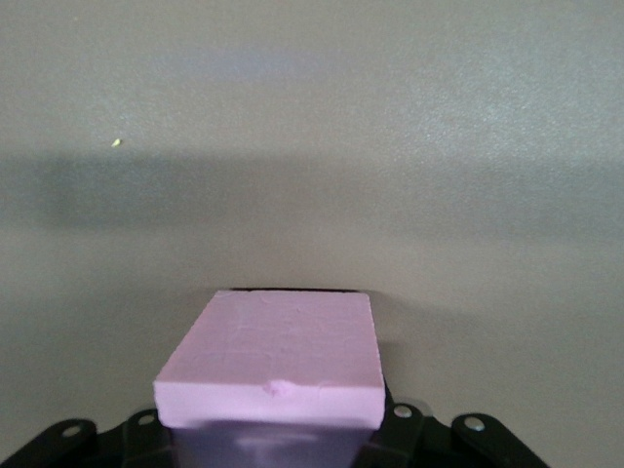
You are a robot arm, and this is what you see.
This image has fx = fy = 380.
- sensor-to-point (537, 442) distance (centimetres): 17.1
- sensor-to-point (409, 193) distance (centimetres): 15.0
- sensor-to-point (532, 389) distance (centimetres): 16.6
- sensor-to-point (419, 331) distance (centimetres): 16.2
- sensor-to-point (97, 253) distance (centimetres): 16.1
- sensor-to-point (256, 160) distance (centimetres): 15.0
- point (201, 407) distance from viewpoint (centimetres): 10.0
